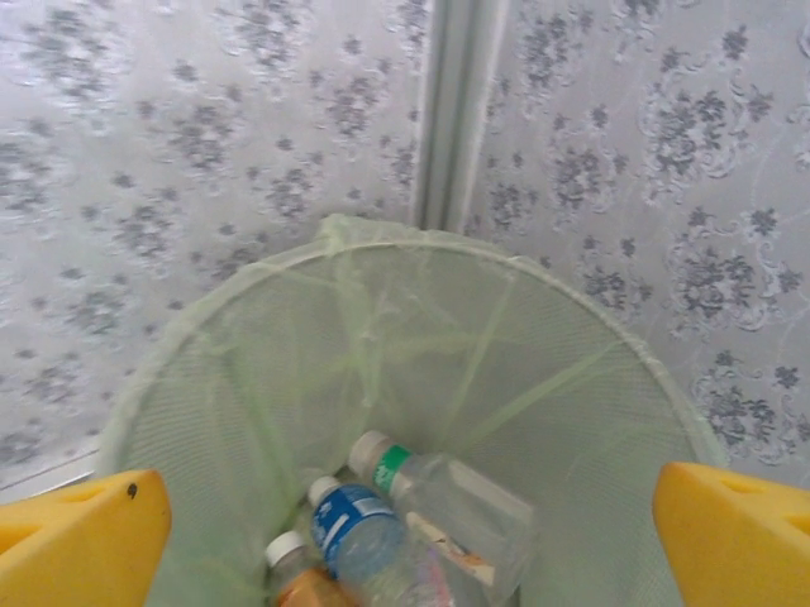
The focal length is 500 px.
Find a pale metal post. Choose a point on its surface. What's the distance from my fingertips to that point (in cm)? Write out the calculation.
Where the fingertips would meet: at (412, 491), depth: about 9.3 cm
Pale metal post: at (457, 103), depth: about 39.8 cm
Forward = object depth - fingertip depth = 39.8 - 9.3 = 30.5 cm
Right of the fingertips: about 4.0 cm
Down from the fingertips: about -19.8 cm
Straight-line distance = sqrt(forward^2 + right^2 + down^2) = sqrt(30.5^2 + 4.0^2 + (-19.8)^2) = 36.6 cm
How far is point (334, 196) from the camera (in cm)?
44.0
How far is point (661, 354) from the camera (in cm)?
33.4
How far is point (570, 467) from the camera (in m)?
0.32
